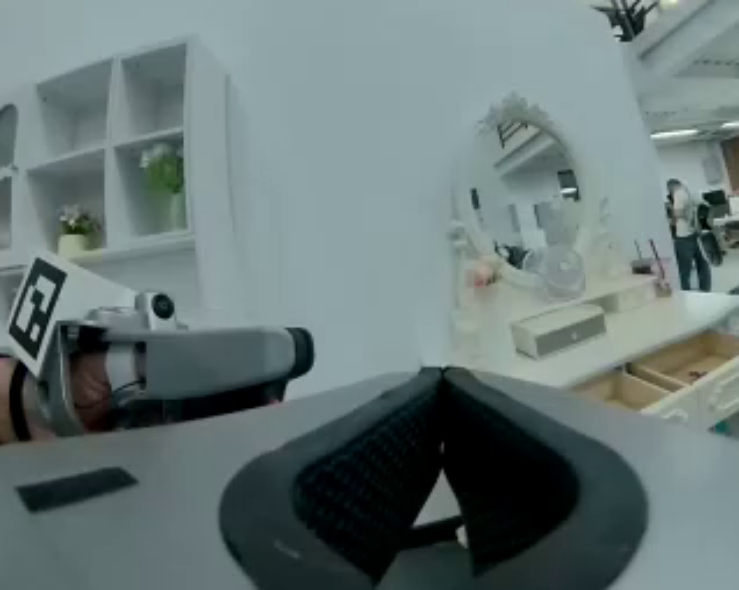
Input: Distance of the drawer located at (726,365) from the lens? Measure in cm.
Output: ~55.1 cm
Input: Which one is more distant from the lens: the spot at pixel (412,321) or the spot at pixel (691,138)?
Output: the spot at pixel (691,138)
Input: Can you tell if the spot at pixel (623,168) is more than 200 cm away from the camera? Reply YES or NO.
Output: NO
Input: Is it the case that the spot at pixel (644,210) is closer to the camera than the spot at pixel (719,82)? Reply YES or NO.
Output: YES
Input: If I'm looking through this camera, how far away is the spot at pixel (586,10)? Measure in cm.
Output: ~103.2 cm
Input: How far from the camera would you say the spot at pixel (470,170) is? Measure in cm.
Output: ~112.4 cm
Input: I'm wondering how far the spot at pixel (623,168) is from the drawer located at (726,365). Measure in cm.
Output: ~90.1 cm
